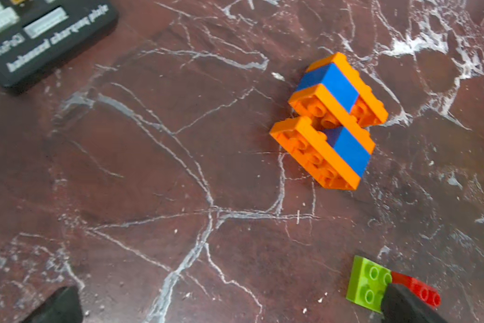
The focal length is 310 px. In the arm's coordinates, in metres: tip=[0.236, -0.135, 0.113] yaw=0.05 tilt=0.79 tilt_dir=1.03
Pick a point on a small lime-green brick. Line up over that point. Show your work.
Small lime-green brick: pixel (369, 278)
Spot straight below the gripper: (144, 240)
Offset right in the image ≈ 0.168 m
Offset up in the image ≈ -0.039 m
Image right, in the arm's axes = (cos(yaw), sin(yaw)) = (cos(0.05), sin(0.05)) = (0.999, 0.050)
Image up, in the arm's axes = (-sin(yaw), cos(yaw)) = (-0.050, 0.999)
Move = offset right * image right + offset up * image up = 0.168 * (0.999, 0.050) + (-0.039) * (-0.050, 0.999) = (0.170, -0.031) m
Goal = tip + move = (0.236, -0.135) + (0.170, -0.031) = (0.406, -0.166) m
Distance to move = sqrt(0.170^2 + (-0.031)^2) = 0.173 m
Already lined up (within 0.02 m)? 0.173 >= 0.02, so no
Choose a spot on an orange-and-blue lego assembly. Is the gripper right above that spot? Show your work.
Orange-and-blue lego assembly: pixel (326, 138)
Spot straight below the gripper: (144, 240)
Offset right in the image ≈ 0.114 m
Offset up in the image ≈ 0.057 m
Image right, in the arm's axes = (cos(yaw), sin(yaw)) = (cos(0.05), sin(0.05)) = (0.999, 0.050)
Image up, in the arm's axes = (-sin(yaw), cos(yaw)) = (-0.050, 0.999)
Move = offset right * image right + offset up * image up = 0.114 * (0.999, 0.050) + 0.057 * (-0.050, 0.999) = (0.111, 0.063) m
Goal = tip + move = (0.236, -0.135) + (0.111, 0.063) = (0.347, -0.072) m
Distance to move = sqrt(0.111^2 + 0.063^2) = 0.128 m
Lined up (within 0.02 m)? 0.128 >= 0.02, so no
